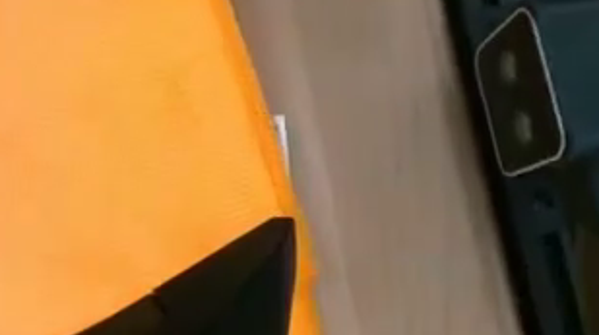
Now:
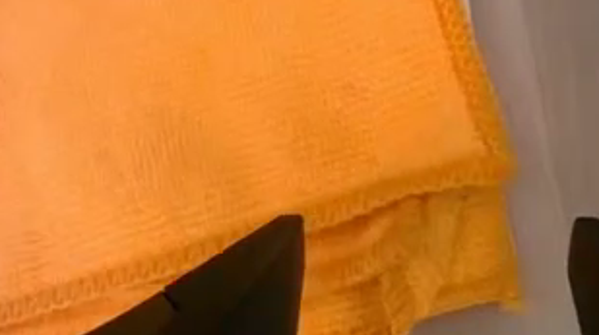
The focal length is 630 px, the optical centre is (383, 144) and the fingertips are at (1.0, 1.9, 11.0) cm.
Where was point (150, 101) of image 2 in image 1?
[63, 229]
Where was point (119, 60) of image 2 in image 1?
[37, 199]
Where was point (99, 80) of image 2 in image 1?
[21, 213]
